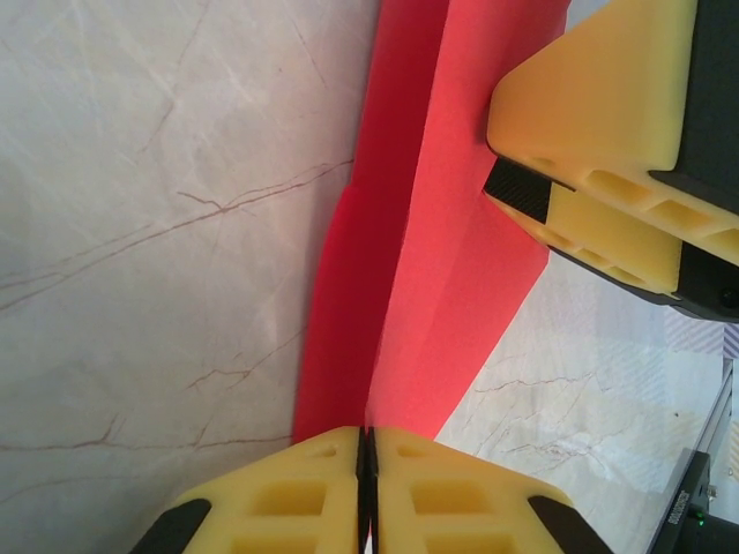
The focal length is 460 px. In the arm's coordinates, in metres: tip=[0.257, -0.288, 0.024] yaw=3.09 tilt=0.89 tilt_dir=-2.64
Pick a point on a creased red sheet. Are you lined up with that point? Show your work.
Creased red sheet: pixel (427, 271)
Spot straight below the gripper: (338, 439)
Offset right in the image ≈ 0.024 m
Offset up in the image ≈ 0.036 m
Image right, in the arm's axes = (cos(yaw), sin(yaw)) = (cos(3.09), sin(3.09)) = (-0.999, 0.052)
Image up, in the arm's axes = (-sin(yaw), cos(yaw)) = (-0.052, -0.999)
Move = offset right × image right + offset up × image up = 0.024 × (-0.999, 0.052) + 0.036 × (-0.052, -0.999) = (-0.026, -0.035) m
Goal = tip + move = (0.257, -0.288) + (-0.026, -0.035) = (0.231, -0.323) m
Length of the move = √((-0.026)² + (-0.035)²) = 0.044 m
Lined up (within 0.02 m)? 0.044 ≥ 0.02, so no
